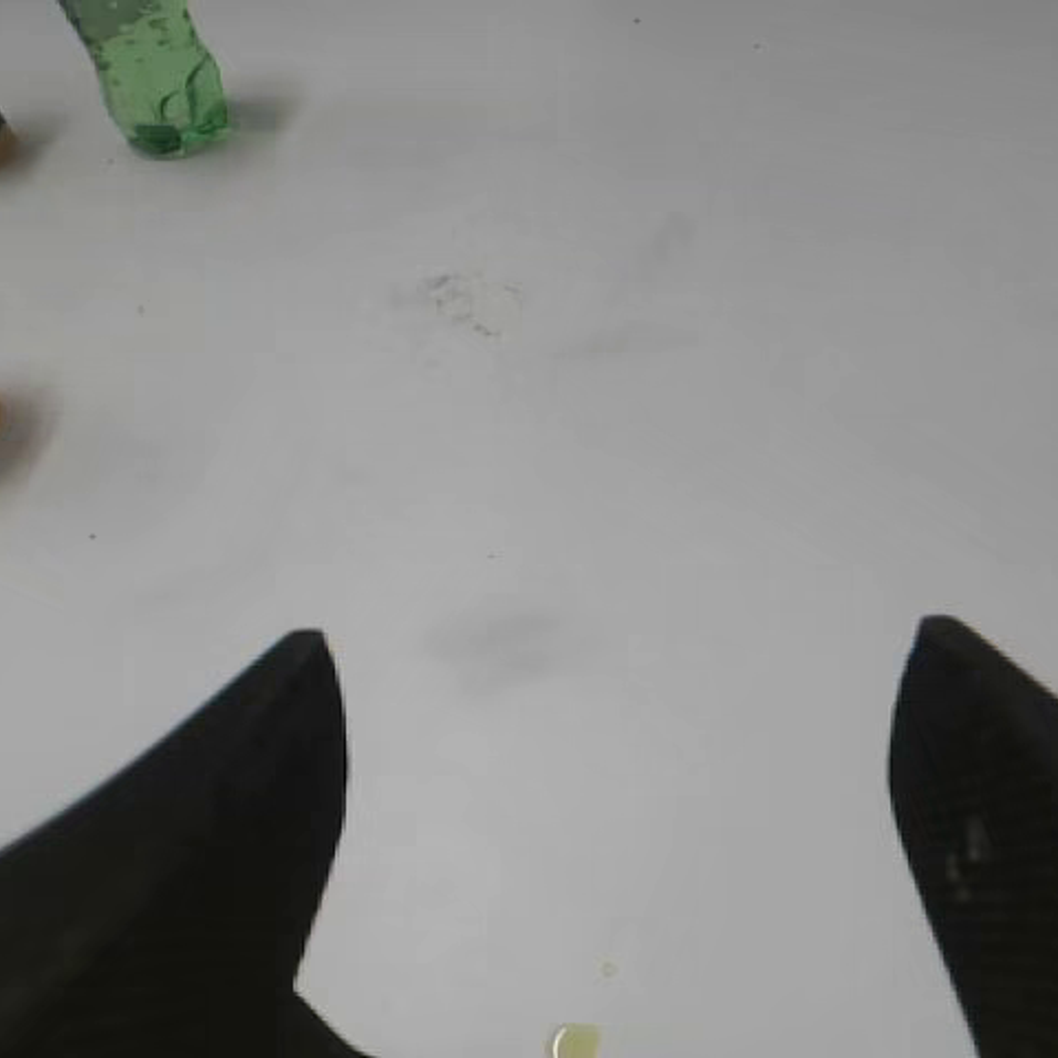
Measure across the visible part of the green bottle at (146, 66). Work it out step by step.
True size ≈ 5.4 cm
Edge pixels: (102, 86), (201, 42)
Size in the image = √((201 - 102)² + (86 - 42)²) = 108 px
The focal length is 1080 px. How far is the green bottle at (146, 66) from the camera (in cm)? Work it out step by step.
Depth = focal length · true size / size in the image = 1080 · 5.4 / 108 = 54.0 cm
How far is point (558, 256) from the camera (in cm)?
50.4
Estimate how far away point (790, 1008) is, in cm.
30.1
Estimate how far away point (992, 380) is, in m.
0.44
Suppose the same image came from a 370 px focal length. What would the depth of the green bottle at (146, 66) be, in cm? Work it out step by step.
Depth = focal length · true size / size in the image = 370 · 5.4 / 108 = 18.5 cm
